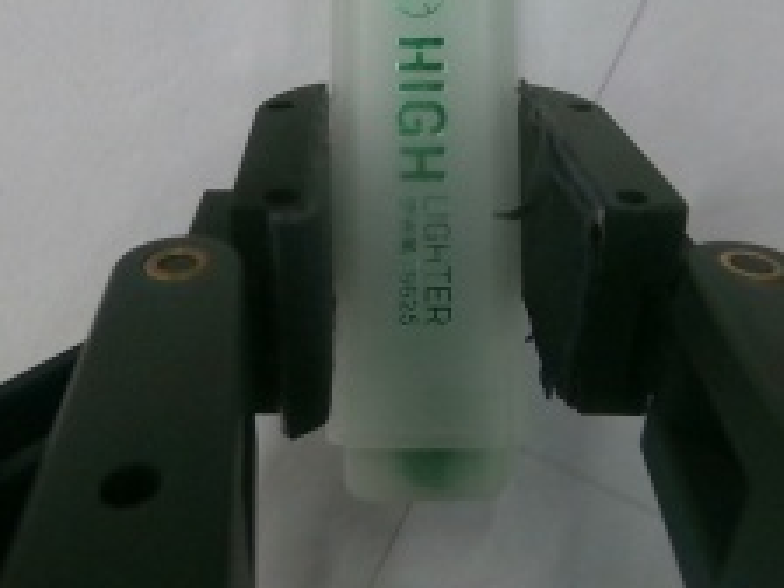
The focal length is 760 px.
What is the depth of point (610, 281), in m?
0.079
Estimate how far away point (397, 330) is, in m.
0.087
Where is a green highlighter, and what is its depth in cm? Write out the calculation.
Location: (421, 173)
Endpoints: (330, 150), (516, 150)
Apparent span = 516 - 330 = 186 px
Real span ≈ 2.3 cm
Distance from the camera = focal length × real span / apparent span = 760 × 2.3 / 186 = 9.4 cm
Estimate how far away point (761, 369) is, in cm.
6.4
